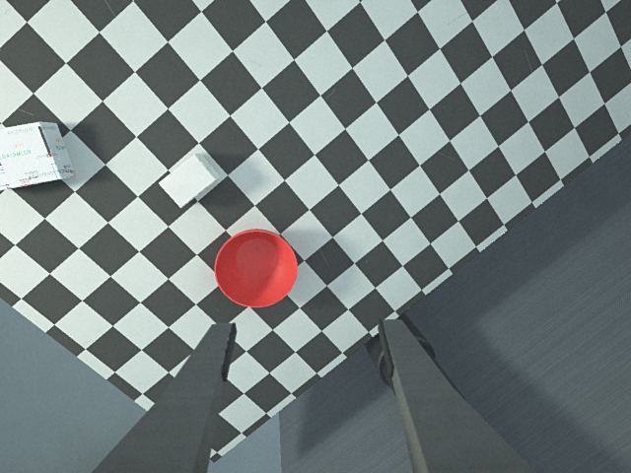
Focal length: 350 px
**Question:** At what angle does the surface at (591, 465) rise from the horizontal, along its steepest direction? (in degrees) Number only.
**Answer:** 90

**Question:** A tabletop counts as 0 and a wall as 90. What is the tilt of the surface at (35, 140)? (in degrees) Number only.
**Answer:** 0

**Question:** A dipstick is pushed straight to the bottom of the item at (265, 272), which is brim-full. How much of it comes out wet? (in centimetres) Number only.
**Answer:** 4.2

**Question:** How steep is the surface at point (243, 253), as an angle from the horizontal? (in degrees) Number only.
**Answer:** 1

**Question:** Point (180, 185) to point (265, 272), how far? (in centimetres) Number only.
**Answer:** 15.4

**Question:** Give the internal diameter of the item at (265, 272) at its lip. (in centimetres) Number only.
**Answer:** 9.6

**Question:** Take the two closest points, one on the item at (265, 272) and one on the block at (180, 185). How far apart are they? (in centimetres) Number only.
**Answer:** 6.1

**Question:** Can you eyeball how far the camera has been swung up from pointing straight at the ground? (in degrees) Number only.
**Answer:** 17

